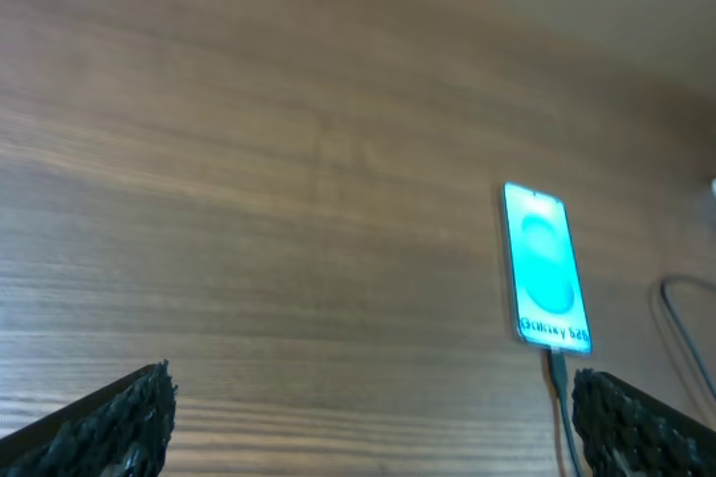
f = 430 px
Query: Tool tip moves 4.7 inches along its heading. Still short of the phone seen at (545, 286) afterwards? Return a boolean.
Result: True
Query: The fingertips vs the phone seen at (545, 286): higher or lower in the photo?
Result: Lower
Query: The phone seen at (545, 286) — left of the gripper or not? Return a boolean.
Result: False
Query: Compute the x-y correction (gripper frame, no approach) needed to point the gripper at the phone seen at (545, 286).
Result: Right 5.2 inches and down 4.5 inches
